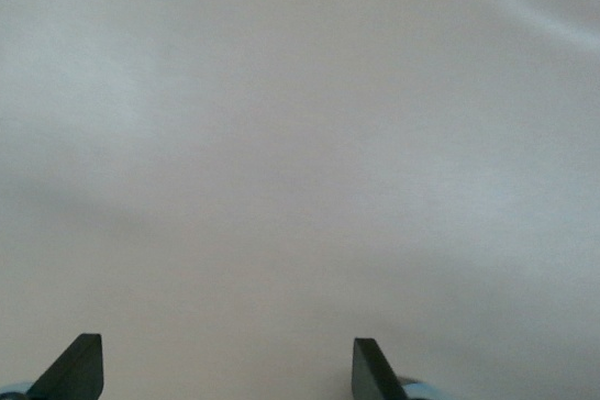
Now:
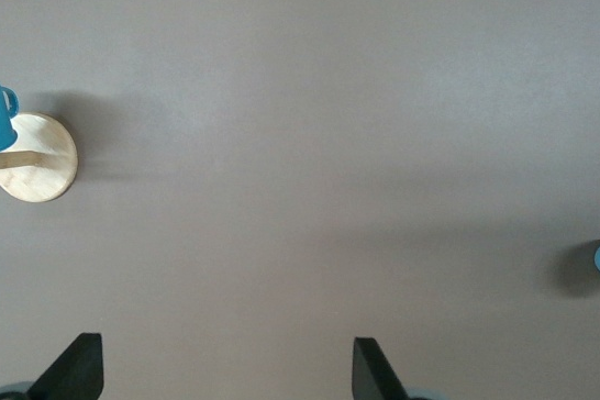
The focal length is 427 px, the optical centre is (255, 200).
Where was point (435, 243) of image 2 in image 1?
[224, 311]
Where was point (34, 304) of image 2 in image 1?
out of view
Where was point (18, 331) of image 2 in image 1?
out of view
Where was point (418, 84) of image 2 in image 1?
[265, 122]
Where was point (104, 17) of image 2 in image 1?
out of view
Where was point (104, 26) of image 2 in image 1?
out of view
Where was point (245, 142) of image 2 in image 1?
[53, 112]
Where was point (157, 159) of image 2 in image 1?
out of view
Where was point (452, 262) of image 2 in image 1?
[235, 340]
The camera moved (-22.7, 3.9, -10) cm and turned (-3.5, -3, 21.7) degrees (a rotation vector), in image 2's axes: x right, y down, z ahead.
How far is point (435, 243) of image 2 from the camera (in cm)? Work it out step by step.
In image 1: (224, 311)
Lens distortion: small
Corrected for the turn = (224, 311) rotated by (3.5, 3, -21.7) degrees = (284, 284)
Disparity in x = 284 - 435 = -151 px
Pixels from centre = 284 - 255 = 29 px
Depth = (focal length * move right - pixels from centre * move ahead) / disparity = (427 * (-22.7) - 29 * (-10)) / (-151) = (-9692.9 - (-290)) / (-151) = -9402.9 / (-151) = 62.3 cm
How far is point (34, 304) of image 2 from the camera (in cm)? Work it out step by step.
In image 1: out of view, so can't triangulate
Depth ~ 66.4 cm
